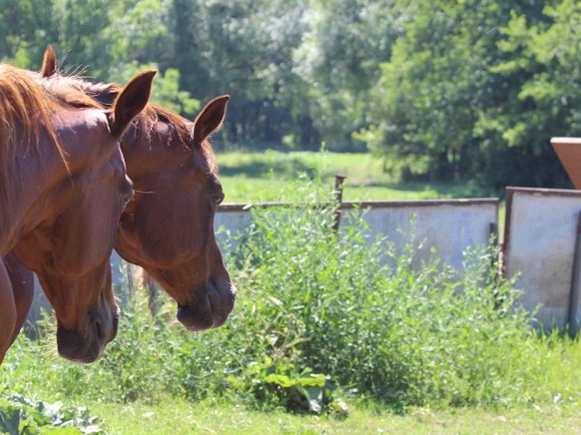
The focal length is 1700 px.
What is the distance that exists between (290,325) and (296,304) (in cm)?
27

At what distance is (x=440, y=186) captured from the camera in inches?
2161

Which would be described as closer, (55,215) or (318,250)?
(55,215)

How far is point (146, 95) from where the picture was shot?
229 inches

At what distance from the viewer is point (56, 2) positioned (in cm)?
4352

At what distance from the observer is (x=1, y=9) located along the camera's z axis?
43.9 metres

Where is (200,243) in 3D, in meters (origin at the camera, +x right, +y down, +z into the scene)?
(-0.43, 0.13, 8.08)

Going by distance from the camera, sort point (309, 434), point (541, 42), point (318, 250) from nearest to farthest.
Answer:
point (309, 434), point (318, 250), point (541, 42)

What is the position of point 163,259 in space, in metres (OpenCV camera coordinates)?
(-0.59, 0.20, 7.93)

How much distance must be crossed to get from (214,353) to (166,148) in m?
4.51

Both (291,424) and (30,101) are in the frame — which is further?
(291,424)

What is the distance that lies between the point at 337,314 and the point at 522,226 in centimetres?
509

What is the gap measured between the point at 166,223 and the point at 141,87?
2.08 m

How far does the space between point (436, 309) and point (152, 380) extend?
9.16 feet

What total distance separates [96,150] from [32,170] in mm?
520

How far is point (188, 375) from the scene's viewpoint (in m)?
12.2

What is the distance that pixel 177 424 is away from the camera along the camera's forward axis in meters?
10.8

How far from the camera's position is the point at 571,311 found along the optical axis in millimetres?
17690

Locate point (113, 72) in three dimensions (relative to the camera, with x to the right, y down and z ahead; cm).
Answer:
(-463, -379, 4447)

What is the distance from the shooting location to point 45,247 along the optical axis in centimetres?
550

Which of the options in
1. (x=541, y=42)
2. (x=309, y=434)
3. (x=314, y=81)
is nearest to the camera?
(x=309, y=434)

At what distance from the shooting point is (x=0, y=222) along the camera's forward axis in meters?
4.76
